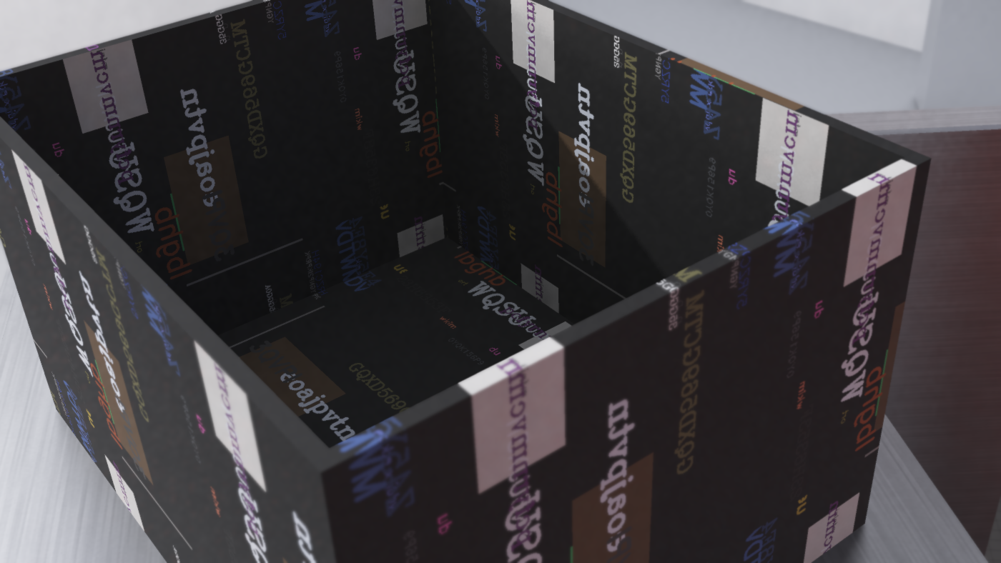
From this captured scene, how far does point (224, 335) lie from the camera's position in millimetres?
266

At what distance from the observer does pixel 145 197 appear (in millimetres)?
240

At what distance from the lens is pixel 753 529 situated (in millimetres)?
188

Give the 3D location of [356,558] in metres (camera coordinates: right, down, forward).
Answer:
(-0.016, 0.031, 0.132)

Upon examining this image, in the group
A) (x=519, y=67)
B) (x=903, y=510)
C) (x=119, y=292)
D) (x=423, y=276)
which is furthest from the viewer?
(x=423, y=276)

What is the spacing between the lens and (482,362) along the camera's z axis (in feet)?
0.831

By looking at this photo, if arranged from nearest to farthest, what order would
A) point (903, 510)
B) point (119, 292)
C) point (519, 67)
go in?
point (119, 292) → point (903, 510) → point (519, 67)

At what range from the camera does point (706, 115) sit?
0.669ft

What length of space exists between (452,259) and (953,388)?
0.650 feet

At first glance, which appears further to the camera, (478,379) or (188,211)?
(188,211)

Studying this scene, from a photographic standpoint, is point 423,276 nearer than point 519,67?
No

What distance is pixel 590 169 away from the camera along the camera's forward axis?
9.32 inches

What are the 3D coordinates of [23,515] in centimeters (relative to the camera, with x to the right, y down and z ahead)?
(-9.0, 4.4, 22.5)

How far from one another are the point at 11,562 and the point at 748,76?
128.35 inches

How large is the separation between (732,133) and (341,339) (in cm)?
10.4

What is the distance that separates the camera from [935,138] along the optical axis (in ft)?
1.121

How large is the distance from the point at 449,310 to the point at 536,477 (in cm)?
12.6

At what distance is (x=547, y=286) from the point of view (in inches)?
10.51

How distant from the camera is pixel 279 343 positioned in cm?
26.2

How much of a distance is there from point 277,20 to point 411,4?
1.29 inches

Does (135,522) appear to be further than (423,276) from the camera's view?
No

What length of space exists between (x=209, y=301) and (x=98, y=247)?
9.6 cm

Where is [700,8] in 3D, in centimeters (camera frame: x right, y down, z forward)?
(63.2, -86.5, 375.3)
